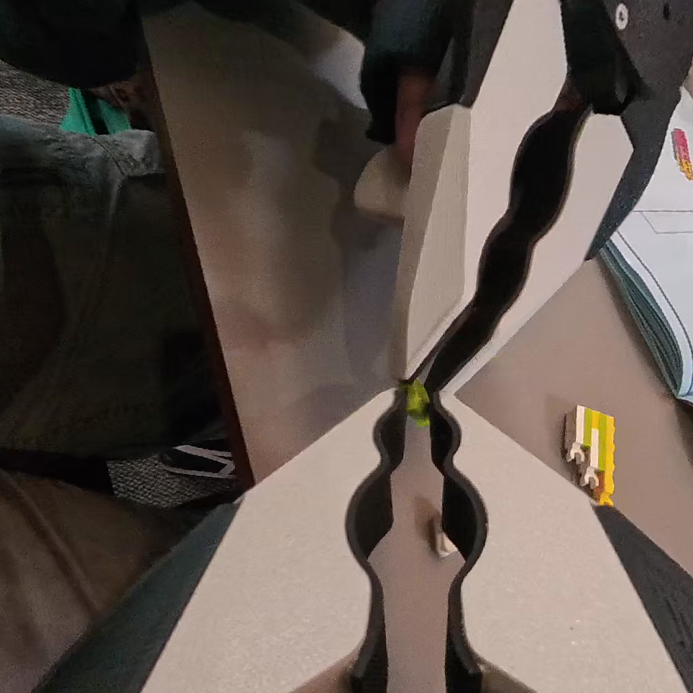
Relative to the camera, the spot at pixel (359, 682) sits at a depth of 2.5 inches.
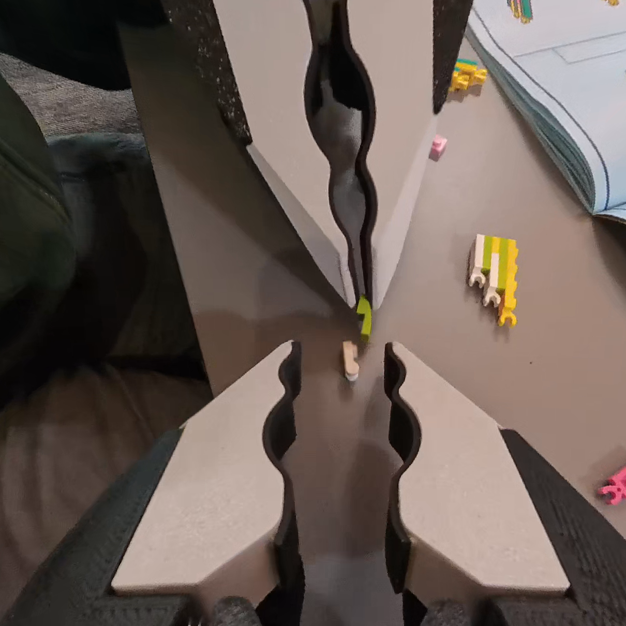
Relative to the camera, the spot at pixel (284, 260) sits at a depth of 7.2 inches.
